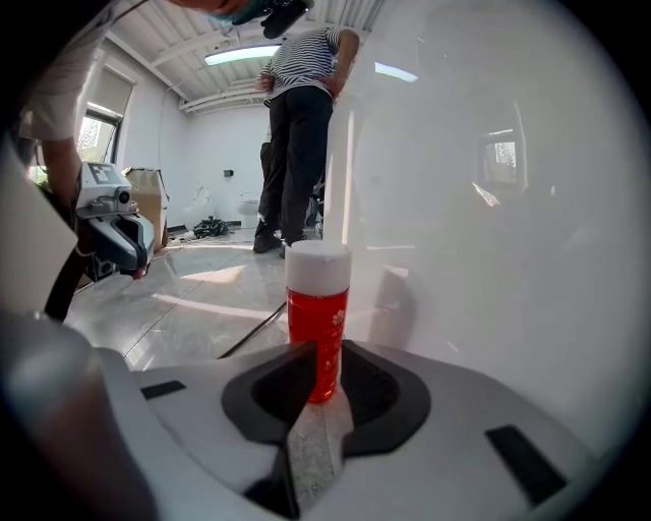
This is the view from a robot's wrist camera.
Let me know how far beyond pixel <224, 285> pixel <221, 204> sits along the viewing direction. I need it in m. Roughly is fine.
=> 2.20
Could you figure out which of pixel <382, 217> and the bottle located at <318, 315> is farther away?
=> pixel <382, 217>
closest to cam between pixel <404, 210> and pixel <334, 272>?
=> pixel <334, 272>
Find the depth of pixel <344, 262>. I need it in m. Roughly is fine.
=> 0.11
